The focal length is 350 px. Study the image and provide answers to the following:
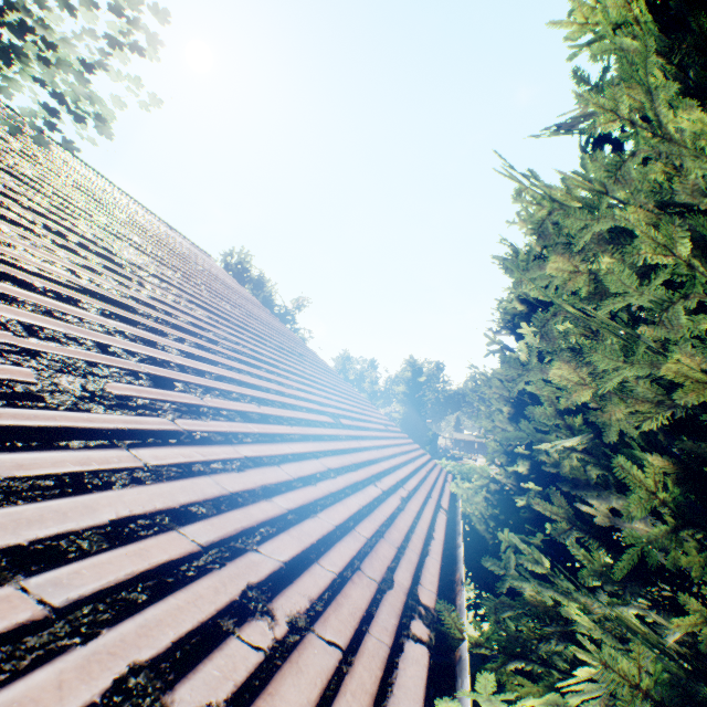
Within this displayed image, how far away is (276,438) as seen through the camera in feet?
8.42

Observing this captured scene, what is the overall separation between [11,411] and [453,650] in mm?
2673

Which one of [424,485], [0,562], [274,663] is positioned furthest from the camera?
[424,485]

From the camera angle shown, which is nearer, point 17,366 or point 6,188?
point 17,366

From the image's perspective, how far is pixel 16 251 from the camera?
73.8 inches

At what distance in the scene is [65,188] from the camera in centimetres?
351

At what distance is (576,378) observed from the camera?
2033 millimetres

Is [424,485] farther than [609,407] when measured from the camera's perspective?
Yes

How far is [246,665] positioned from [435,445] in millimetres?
76336

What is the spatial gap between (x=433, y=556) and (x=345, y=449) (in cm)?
128

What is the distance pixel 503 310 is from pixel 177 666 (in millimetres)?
8871

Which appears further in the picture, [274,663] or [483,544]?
[483,544]

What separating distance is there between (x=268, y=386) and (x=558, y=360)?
8.08 ft

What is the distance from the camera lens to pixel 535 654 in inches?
82.0

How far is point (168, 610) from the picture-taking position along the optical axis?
0.99m

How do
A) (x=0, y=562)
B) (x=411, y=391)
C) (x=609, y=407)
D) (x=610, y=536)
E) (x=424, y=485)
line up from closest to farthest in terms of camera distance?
(x=0, y=562)
(x=609, y=407)
(x=610, y=536)
(x=424, y=485)
(x=411, y=391)

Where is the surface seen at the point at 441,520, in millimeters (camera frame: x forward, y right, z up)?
(4539, 1128, -2149)

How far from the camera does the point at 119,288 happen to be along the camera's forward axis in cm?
254

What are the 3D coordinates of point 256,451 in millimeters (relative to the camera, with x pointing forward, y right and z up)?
(2162, -591, -598)

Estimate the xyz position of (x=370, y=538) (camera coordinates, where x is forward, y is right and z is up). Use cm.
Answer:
(242, 12, -127)

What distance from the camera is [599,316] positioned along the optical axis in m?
1.44

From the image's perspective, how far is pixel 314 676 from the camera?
46.7 inches

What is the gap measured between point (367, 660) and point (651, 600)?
5.81ft
